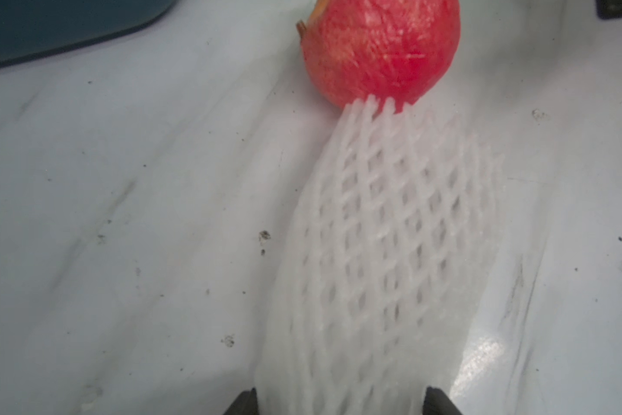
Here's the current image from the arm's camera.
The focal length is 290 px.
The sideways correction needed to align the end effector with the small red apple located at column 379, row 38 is 0.011 metres right.
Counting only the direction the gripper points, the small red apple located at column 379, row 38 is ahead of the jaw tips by 0.046 metres.
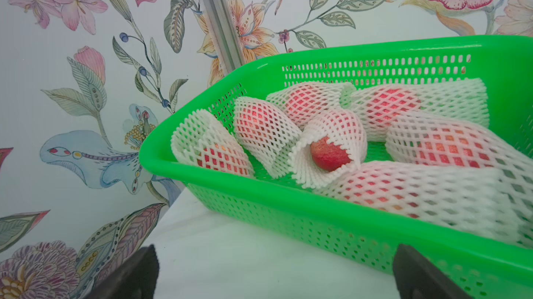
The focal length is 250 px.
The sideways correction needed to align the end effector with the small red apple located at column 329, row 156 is 0.045 metres right.
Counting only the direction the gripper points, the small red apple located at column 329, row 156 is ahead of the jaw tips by 0.110 metres.
